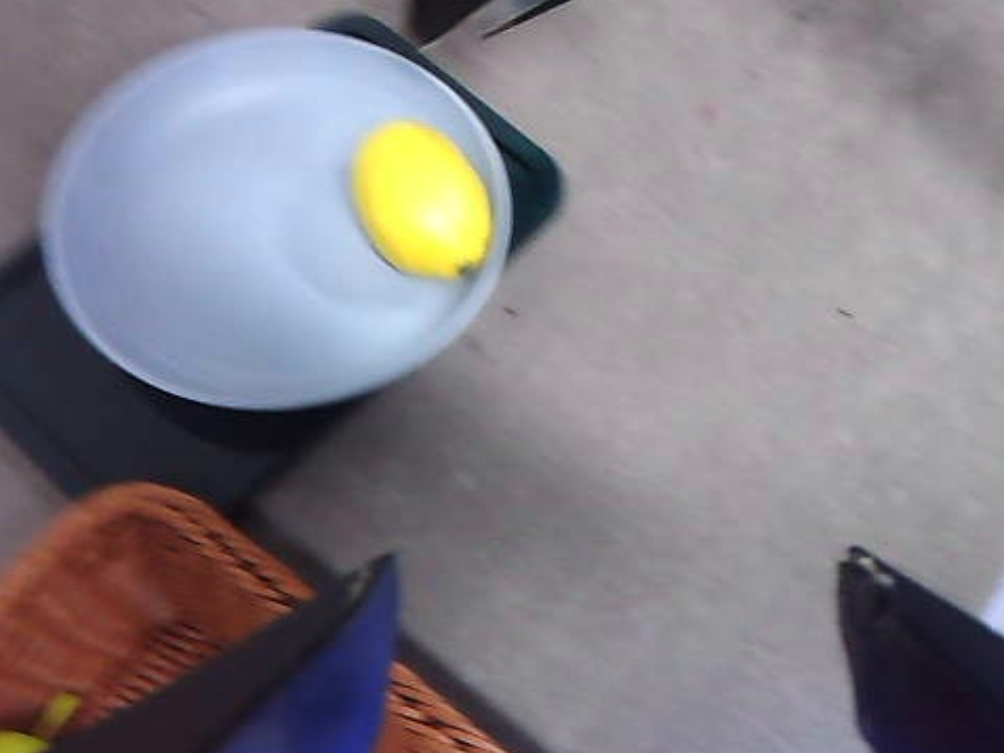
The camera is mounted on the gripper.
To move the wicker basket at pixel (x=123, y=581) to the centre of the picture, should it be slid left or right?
right

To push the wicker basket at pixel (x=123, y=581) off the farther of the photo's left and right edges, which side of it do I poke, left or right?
left

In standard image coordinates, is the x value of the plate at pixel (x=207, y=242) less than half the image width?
yes

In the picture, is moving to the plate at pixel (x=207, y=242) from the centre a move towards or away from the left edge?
towards

